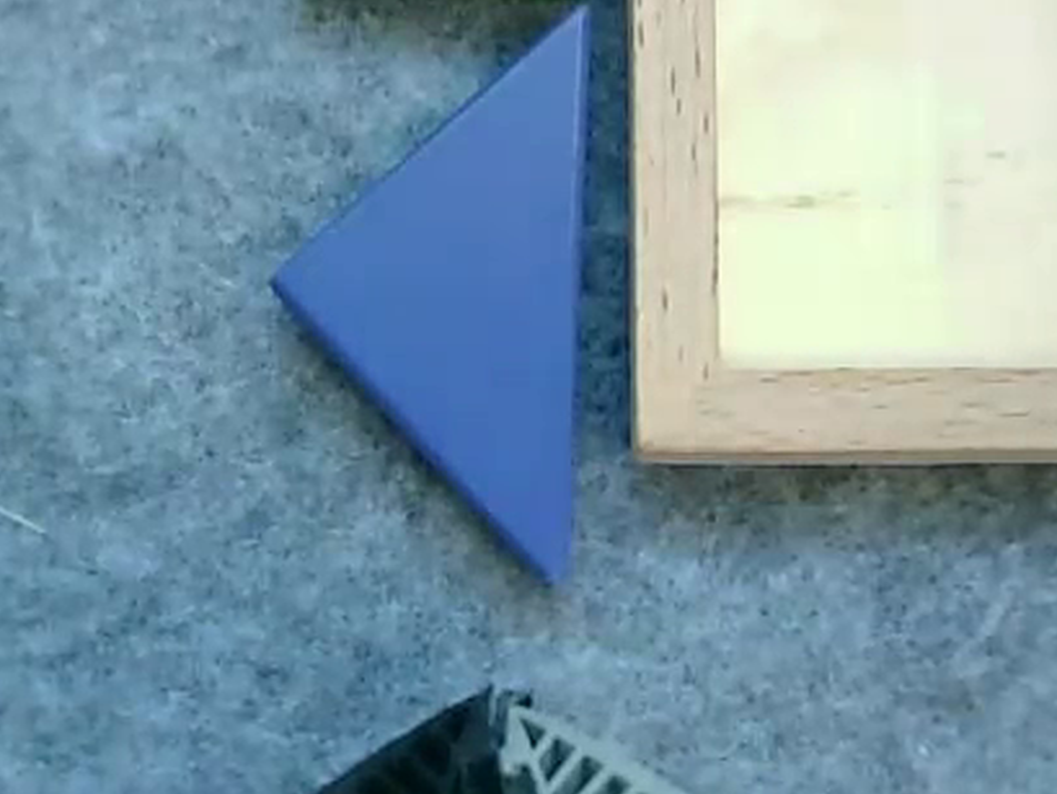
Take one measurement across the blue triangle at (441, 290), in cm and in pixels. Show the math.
Actual size ~ 3.3 cm
Opposite edges: (274, 286), (577, 295)
Size in the image = sqrt((577 - 274)**2 + (295 - 286)**2) = 303 px
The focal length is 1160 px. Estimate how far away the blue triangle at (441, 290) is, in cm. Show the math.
Distance = focal length * actual size / size in the image = 1160 * 3.3 / 303 = 12.6 cm
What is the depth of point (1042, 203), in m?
0.136
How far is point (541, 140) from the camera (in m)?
0.128
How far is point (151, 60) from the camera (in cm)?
13.9
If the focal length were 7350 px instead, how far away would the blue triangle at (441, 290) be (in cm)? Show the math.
Distance = focal length * actual size / size in the image = 7350 * 3.3 / 303 = 80.0 cm
